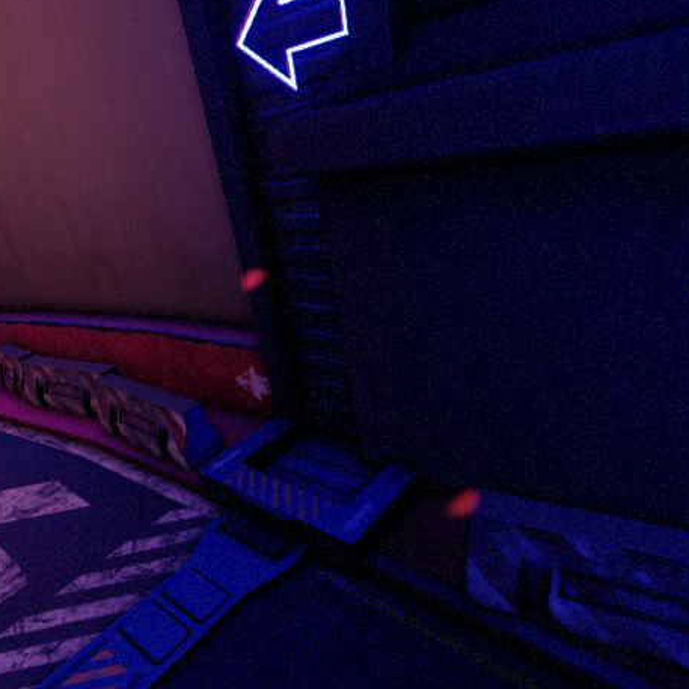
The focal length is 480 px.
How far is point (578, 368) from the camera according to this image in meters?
3.88

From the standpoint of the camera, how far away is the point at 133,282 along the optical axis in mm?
9167

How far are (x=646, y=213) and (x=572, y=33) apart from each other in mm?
1230

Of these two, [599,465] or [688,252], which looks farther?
[599,465]

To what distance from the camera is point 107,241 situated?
356 inches

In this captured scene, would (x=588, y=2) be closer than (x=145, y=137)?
Yes

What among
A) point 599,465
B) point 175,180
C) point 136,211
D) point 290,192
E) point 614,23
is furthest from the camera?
point 136,211

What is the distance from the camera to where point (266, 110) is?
5316mm

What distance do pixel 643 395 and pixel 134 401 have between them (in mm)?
6400

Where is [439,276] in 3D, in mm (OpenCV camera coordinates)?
(845, -590, 4348)

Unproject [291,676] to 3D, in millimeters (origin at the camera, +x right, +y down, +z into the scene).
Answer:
(-438, 2756, 3823)

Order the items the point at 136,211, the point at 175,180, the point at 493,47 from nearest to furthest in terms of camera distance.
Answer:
the point at 493,47 → the point at 175,180 → the point at 136,211

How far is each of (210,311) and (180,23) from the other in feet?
13.1

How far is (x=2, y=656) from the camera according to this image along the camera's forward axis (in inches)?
173

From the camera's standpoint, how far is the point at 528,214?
3688mm

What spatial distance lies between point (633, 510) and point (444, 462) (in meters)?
1.79

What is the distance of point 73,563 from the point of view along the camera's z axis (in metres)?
5.42

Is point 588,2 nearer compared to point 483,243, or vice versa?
point 588,2

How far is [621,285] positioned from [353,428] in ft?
12.5

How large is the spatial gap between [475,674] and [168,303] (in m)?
7.56

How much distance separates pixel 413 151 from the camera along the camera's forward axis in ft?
12.3

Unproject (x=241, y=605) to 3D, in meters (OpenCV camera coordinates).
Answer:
(-1.00, 2.55, 4.54)

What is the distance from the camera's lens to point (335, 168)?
4.26 meters
